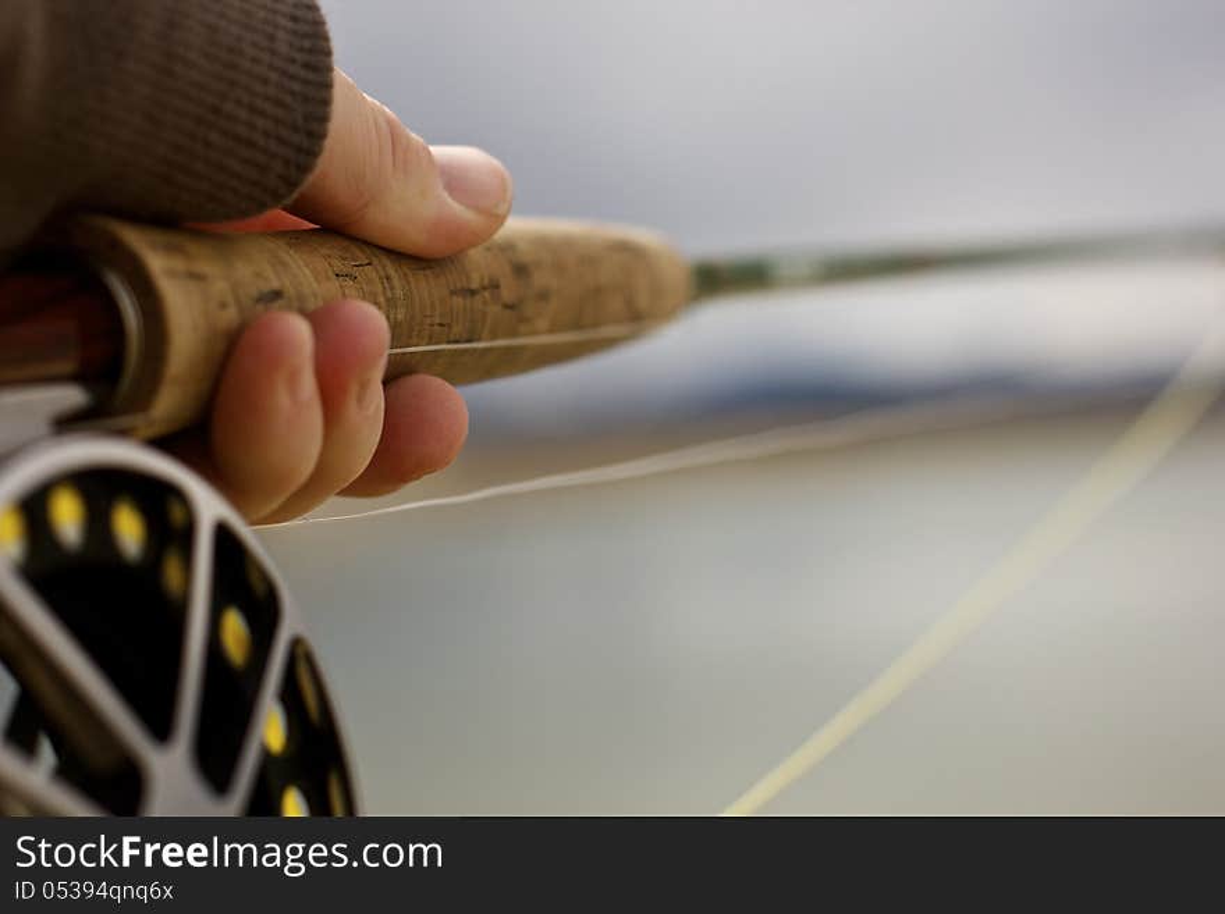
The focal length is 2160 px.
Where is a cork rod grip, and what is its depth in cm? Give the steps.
Position in the image: (418, 299)
Endpoints: (134, 305), (685, 288)
Apparent span = sqrt((685 - 134)^2 + (305 - 288)^2) = 551 px
True span ≈ 12.5 cm
Distance from the camera = focal length * true span / apparent span = 2160 * 12.5 / 551 = 49.0 cm
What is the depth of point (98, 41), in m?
0.386
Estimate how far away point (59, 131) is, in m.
0.383
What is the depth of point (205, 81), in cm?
40.8
